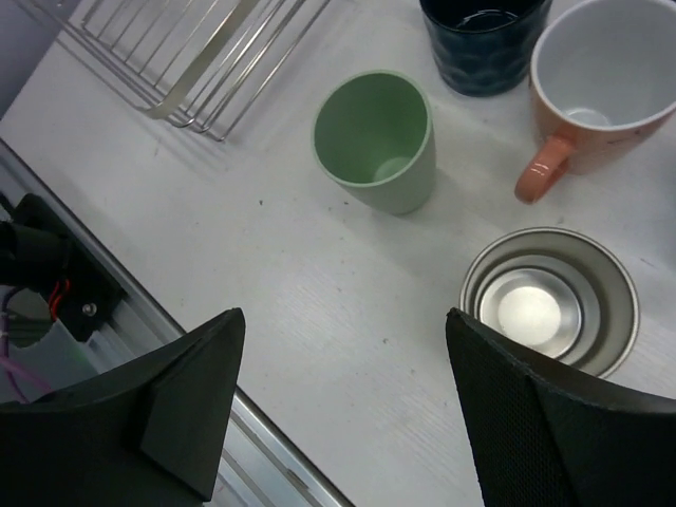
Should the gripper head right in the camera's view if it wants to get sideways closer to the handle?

Yes.

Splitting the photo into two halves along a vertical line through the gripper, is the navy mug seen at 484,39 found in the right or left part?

Right.

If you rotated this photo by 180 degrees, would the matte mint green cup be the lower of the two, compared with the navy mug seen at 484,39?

No.

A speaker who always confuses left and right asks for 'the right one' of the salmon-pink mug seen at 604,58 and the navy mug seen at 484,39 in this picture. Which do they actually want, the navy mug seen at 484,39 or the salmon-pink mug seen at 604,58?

The navy mug.

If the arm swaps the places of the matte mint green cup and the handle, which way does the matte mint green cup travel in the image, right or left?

Right.

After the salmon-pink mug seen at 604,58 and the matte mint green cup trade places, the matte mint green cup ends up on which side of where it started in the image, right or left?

Right.

